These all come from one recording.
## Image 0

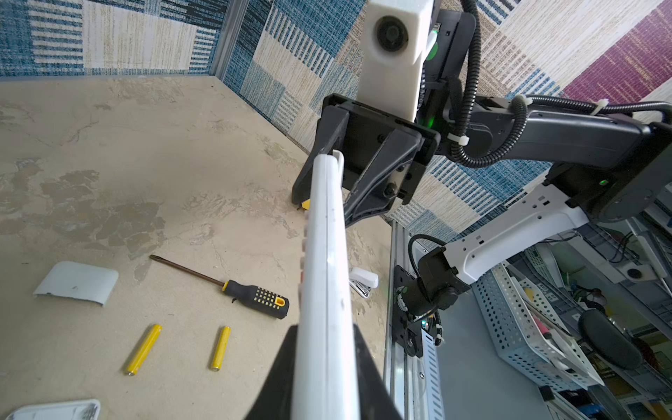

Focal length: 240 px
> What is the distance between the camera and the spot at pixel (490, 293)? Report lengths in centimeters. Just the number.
71.3
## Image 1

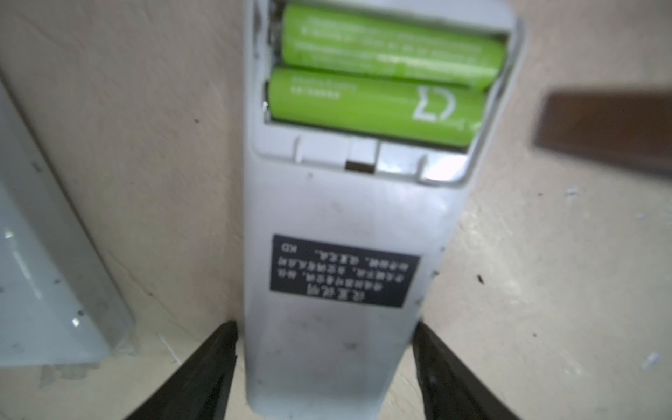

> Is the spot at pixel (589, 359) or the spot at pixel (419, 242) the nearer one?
spot at pixel (419, 242)
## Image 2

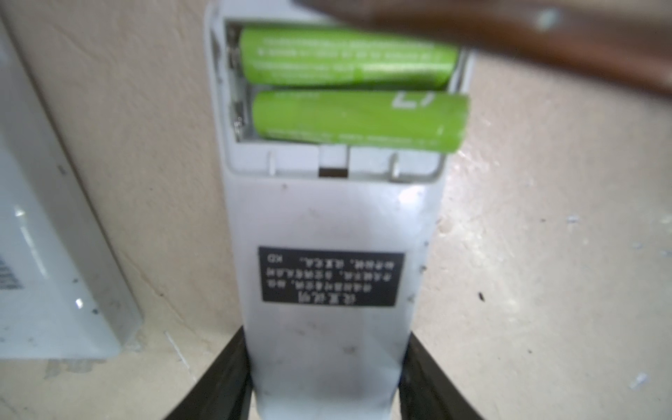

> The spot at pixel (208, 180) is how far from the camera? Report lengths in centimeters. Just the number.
7.3
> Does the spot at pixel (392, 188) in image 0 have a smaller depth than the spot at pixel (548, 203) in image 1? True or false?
false
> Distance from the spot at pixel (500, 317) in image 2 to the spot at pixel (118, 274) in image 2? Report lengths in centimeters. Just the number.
14.5
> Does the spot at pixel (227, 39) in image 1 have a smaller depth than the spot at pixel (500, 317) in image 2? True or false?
true
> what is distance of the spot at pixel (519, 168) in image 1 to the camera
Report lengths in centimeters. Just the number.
6.8
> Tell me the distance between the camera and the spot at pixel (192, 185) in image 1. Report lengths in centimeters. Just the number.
7.3
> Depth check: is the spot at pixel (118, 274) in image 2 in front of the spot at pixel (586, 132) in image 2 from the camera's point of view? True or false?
false
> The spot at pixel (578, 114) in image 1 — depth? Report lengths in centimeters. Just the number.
6.2
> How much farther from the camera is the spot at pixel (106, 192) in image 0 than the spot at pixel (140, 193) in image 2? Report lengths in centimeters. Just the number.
24.5
